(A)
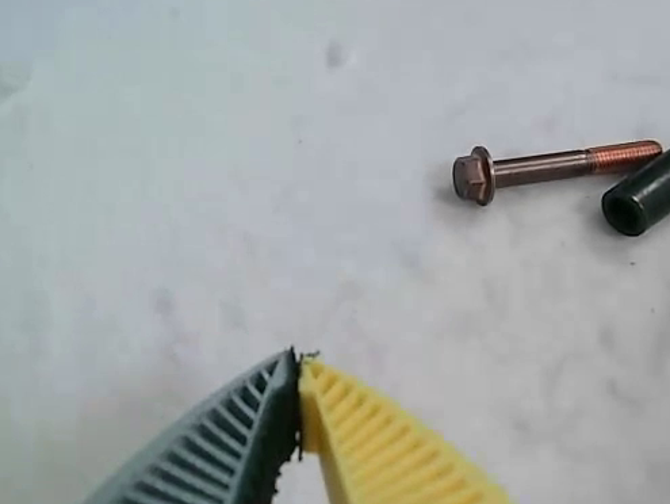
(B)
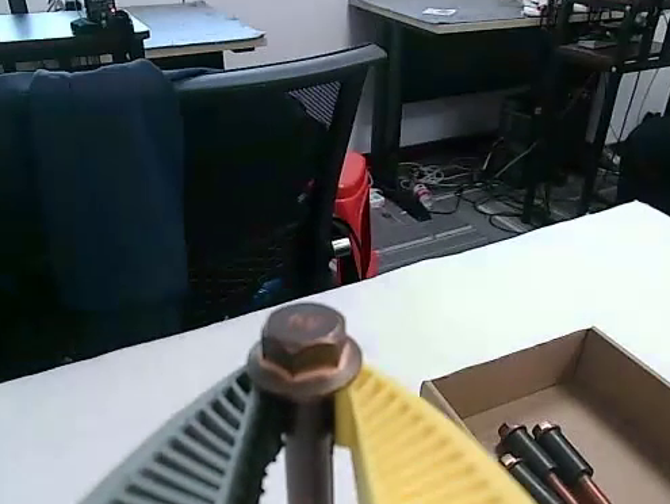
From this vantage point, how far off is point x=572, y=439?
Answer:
About 0.52 metres
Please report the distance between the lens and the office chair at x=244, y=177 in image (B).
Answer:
About 0.83 metres
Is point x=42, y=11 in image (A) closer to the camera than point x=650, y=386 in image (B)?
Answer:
Yes
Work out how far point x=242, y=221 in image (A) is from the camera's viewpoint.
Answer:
About 0.22 metres
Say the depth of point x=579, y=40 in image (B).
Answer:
About 2.32 metres
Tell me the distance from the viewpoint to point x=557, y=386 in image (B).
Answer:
About 0.57 metres
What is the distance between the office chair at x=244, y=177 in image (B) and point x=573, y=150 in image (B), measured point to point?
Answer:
About 2.10 metres
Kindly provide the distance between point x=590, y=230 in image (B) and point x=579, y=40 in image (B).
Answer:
About 1.77 metres
